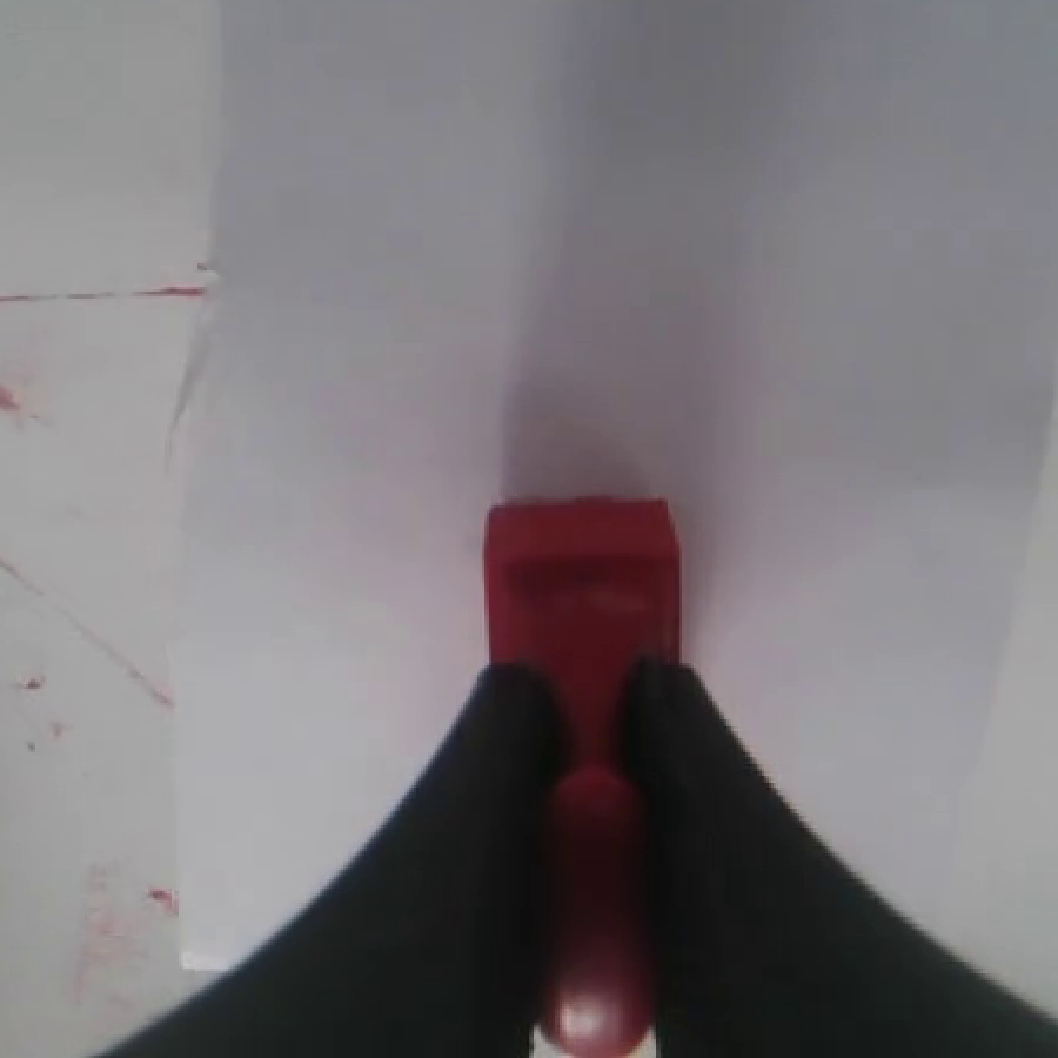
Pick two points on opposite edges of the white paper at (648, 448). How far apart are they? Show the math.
Physical span ≈ 10.7 cm
Edges: (209, 415), (1034, 478)
Apparent span = √((1034 - 209)² + (478 - 415)²) = 827 px
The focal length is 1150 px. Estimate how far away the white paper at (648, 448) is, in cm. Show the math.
Depth = focal length · physical span / apparent span = 1150 · 10.7 / 827 = 14.9 cm
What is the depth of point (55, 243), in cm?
14.2
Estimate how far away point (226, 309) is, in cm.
14.5
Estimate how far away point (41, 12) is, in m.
0.134
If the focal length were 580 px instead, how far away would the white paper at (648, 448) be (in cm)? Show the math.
Depth = focal length · physical span / apparent span = 580 · 10.7 / 827 = 7.5 cm
